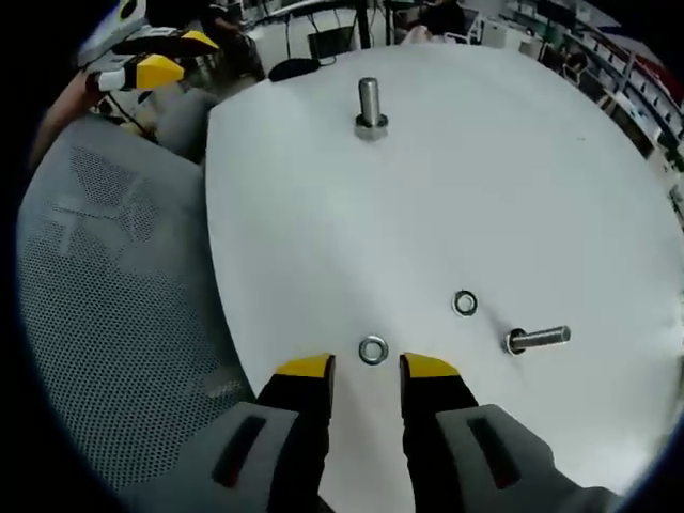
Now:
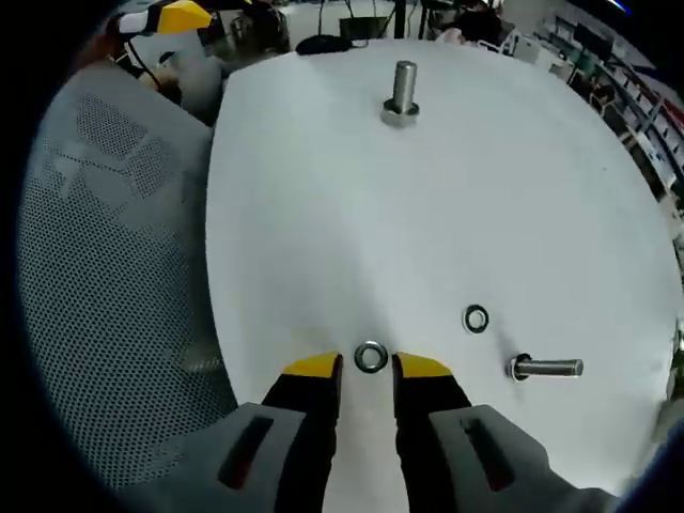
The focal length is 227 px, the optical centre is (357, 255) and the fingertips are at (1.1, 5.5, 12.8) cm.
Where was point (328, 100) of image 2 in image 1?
[305, 123]
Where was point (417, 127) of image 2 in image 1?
[389, 137]
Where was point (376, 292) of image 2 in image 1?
[370, 293]
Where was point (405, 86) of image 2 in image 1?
[370, 101]
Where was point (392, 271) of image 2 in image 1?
[382, 273]
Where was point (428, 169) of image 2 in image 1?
[403, 175]
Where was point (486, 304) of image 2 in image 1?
[473, 288]
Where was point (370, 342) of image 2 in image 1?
[372, 337]
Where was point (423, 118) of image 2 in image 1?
[393, 128]
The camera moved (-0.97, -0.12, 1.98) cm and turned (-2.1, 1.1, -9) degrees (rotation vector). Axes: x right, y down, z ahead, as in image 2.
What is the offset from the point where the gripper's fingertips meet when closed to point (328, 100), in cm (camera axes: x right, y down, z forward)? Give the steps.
Match in image 1: (305, 123)
Lens distortion: too large to triangulate
Depth by eye ≈ 21.9 cm
Right of the camera ≈ -3.3 cm
Down from the camera ≈ -18.1 cm
From the fingertips = (right, down, depth) − fingertips = (-3.3, -18.1, 21.9) − (1.1, 5.5, 12.8) = (-4.4, -23.6, 9.1) cm
Between the fingers? no
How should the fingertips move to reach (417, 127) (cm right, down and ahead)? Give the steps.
Match in image 1: (389, 137)
Lens distortion: too large to triangulate
Depth by eye ≈ 19.8 cm
Right of the camera ≈ 6.1 cm
Down from the camera ≈ -13.0 cm
From the fingertips = (right, down, depth) − fingertips = (6.1, -13.0, 19.8) − (1.1, 5.5, 12.8) = (5.0, -18.5, 7.0) cm
Between the fingers? no
